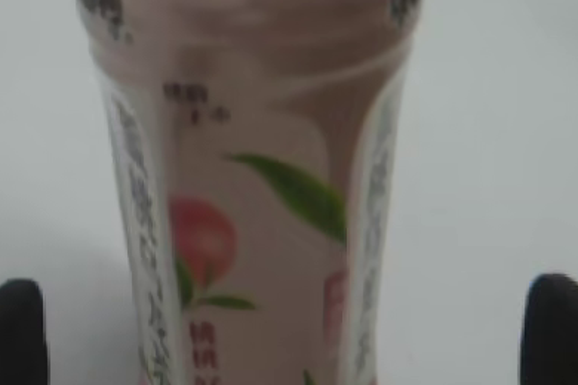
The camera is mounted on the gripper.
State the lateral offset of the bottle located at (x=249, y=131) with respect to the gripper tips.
It comes to 0.2 inches left.

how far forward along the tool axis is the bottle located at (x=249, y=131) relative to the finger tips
The bottle located at (x=249, y=131): 0.4 inches.

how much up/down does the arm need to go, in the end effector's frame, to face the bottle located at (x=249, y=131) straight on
Roughly 1.2 inches up.

